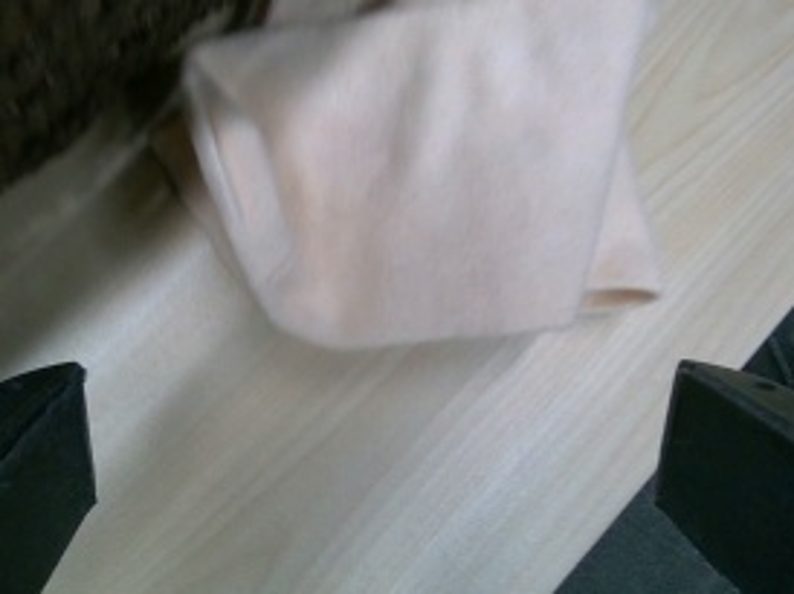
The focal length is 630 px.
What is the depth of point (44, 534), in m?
0.08
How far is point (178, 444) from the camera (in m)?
0.16
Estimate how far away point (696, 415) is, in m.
0.09
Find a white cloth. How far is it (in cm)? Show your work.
Position in the image: (410, 126)
Opposite edges: (210, 190), (623, 153)
Size in the image = √((623 − 210)² + (190 − 153)²) = 415 px
Real size ≈ 9.6 cm
Depth = focal length × real size / size in the image = 630 × 9.6 / 415 = 14.6 cm
